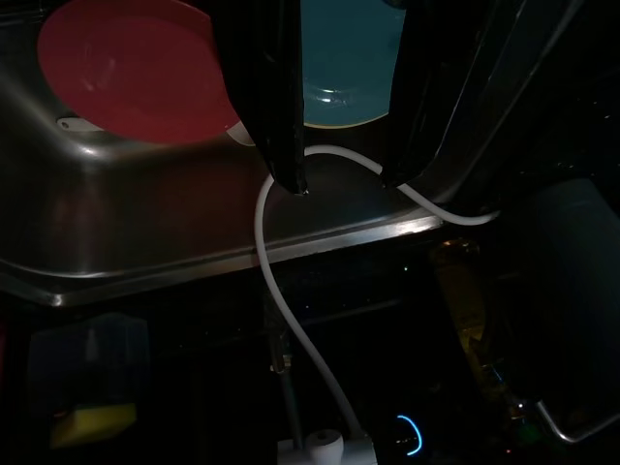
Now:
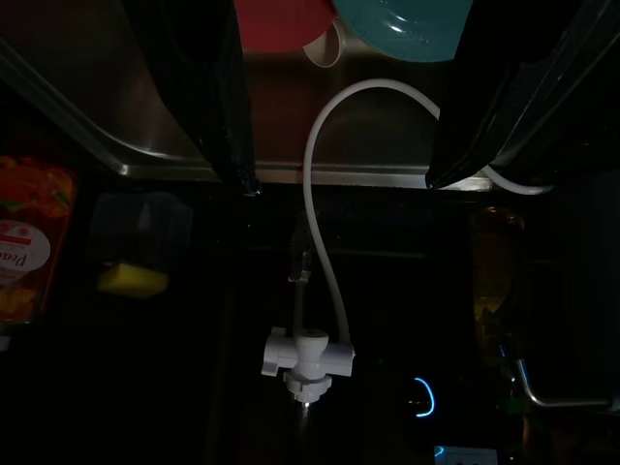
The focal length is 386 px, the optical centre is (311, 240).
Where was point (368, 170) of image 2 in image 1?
[323, 236]
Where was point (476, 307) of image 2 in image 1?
[462, 340]
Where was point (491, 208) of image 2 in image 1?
[447, 243]
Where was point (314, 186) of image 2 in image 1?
[272, 265]
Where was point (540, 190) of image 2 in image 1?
[488, 218]
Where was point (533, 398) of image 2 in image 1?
[562, 436]
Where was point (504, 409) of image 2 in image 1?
[521, 438]
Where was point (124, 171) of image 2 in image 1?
[58, 302]
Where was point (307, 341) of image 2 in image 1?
[322, 450]
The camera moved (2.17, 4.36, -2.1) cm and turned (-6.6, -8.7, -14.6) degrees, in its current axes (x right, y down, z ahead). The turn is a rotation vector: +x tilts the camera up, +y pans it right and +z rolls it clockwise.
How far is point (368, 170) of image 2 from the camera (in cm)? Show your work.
In image 1: (323, 236)
Lens distortion: small
With the camera's turn undone = (323, 236) rotated by (6.6, 8.7, 14.6) degrees = (389, 202)
Shift in y = 202 - 170 = 32 px
Pixels from centre = 202 - 240 = -38 px
Depth = (focal length · move down - pixels from centre · move ahead) / shift = (386 · 4.36 - (-38) · (-2.1)) / 32 = (1682.96 - 79.8) / 32 = 1603.16 / 32 = 50.1 cm
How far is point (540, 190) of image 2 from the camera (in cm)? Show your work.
In image 1: (488, 218)
Lens distortion: small
With the camera's turn undone = (488, 218) rotated by (6.6, 8.7, 14.6) degrees = (572, 227)
Shift in y = 227 - 190 = 37 px
Pixels from centre = 227 - 240 = -13 px
Depth = (focal length · move down - pixels from centre · move ahead) / shift = (386 · 4.36 - (-13) · (-2.1)) / 37 = (1682.96 - 27.3) / 37 = 1655.66 / 37 = 44.7 cm
